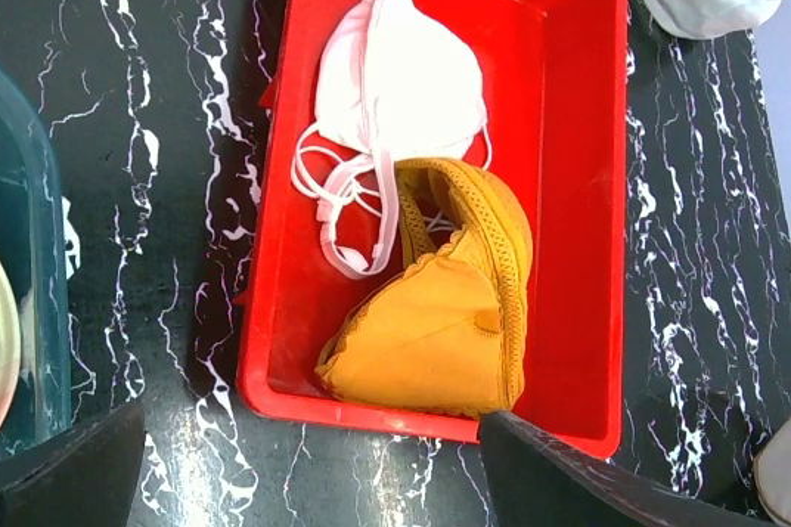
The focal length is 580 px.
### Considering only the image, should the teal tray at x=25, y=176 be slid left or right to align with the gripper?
Right

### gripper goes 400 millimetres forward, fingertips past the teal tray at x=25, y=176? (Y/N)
Y

